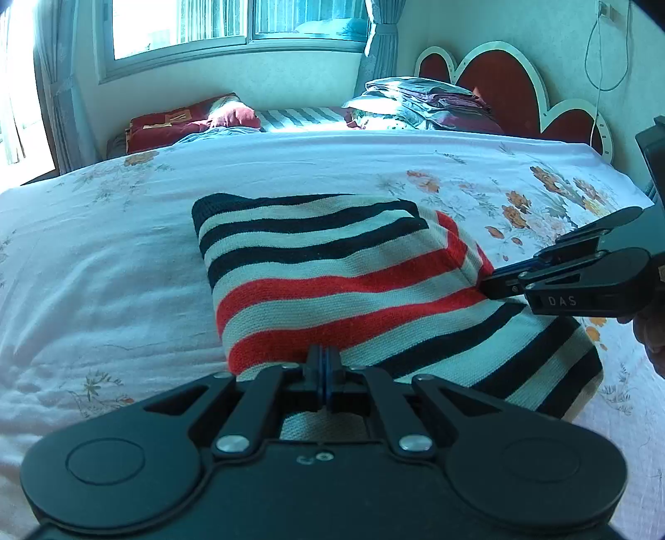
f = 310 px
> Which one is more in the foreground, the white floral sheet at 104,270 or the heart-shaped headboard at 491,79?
the white floral sheet
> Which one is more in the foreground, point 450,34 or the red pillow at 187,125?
the red pillow at 187,125
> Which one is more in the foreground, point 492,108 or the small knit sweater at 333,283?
the small knit sweater at 333,283
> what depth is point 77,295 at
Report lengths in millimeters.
207 mm
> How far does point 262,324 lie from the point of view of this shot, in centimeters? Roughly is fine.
16 cm
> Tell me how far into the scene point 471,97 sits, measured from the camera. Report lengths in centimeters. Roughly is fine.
112 cm
